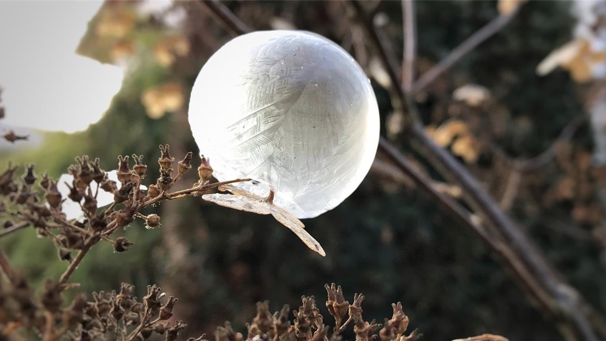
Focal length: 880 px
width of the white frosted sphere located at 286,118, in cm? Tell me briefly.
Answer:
roughly 4.1 cm
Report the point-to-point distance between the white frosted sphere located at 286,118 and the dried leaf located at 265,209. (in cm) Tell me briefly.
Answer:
About 2.1 cm, straight-line.
